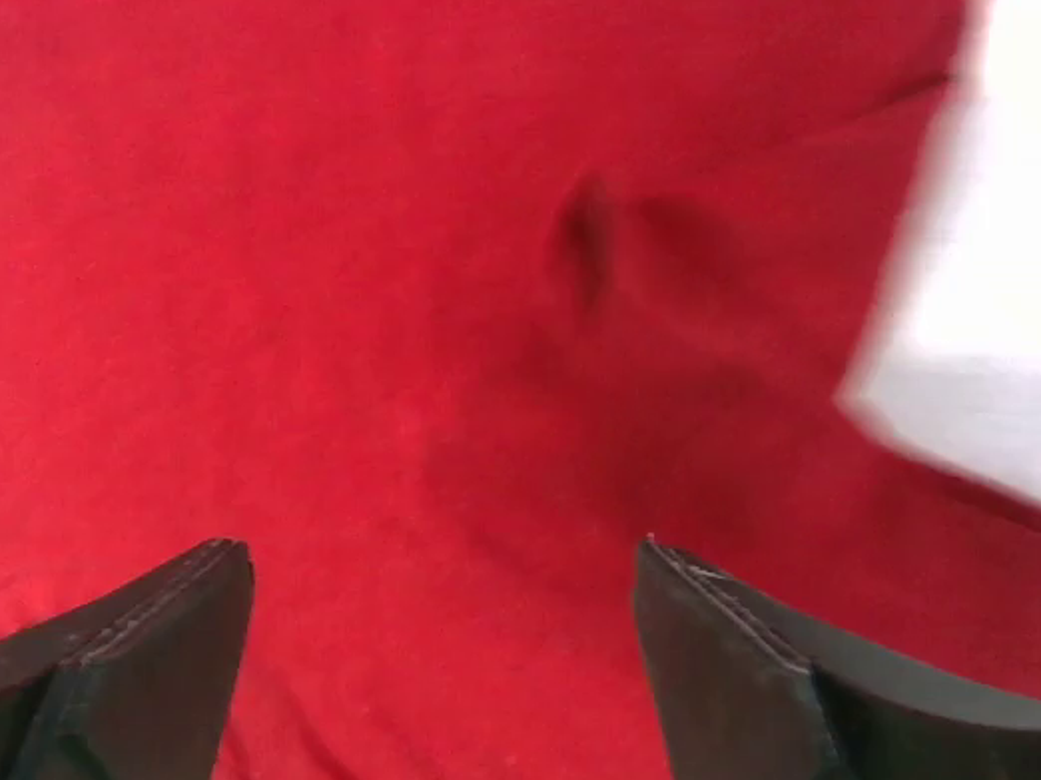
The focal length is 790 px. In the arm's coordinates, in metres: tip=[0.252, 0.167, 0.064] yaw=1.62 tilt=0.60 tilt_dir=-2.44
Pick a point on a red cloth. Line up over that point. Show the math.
Red cloth: at (431, 270)
Spot straight below the gripper: (519, 409)
Offset right in the image ≈ -0.025 m
Offset up in the image ≈ 0.032 m
Image right, in the arm's axes = (cos(yaw), sin(yaw)) = (cos(1.62), sin(1.62)) = (-0.049, 0.999)
Image up, in the arm's axes = (-sin(yaw), cos(yaw)) = (-0.999, -0.049)
Move = offset right × image right + offset up × image up = -0.025 × (-0.049, 0.999) + 0.032 × (-0.999, -0.049) = (-0.031, -0.027) m
Target = tip + move = (0.252, 0.167) + (-0.031, -0.027) = (0.221, 0.140) m
Length of the move = √((-0.031)² + (-0.027)²) = 0.041 m
Lined up before the move (within 0.02 m)? 0.041 ≥ 0.02, so no
